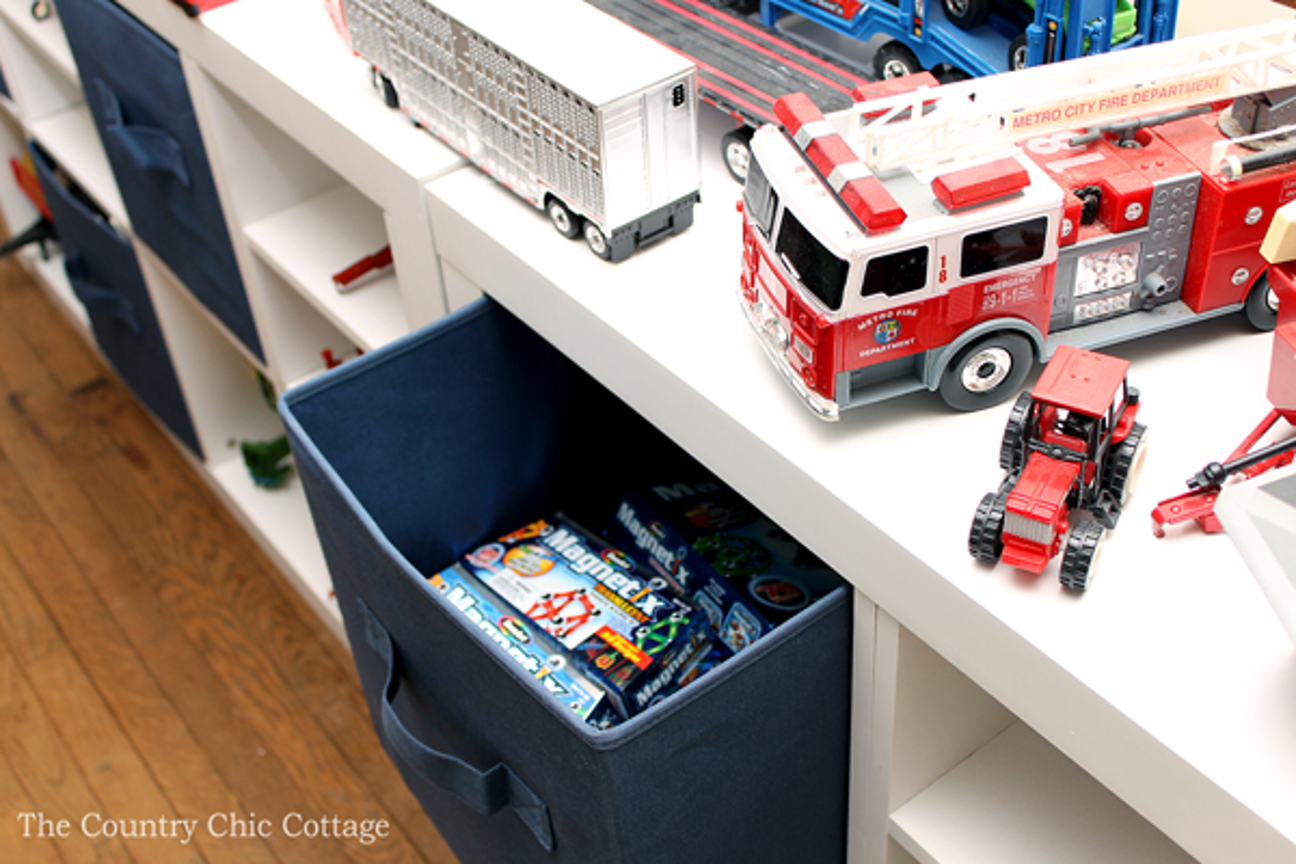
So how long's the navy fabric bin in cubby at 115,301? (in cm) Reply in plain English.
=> I make the navy fabric bin in cubby at 115,301 about 31.0 centimetres.
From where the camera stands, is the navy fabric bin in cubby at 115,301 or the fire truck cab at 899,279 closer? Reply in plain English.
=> The nearer one is the fire truck cab.
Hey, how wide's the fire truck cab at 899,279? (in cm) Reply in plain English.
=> I'd estimate 9.9 centimetres.
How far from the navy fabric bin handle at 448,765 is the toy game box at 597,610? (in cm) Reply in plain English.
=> approx 14.8 centimetres
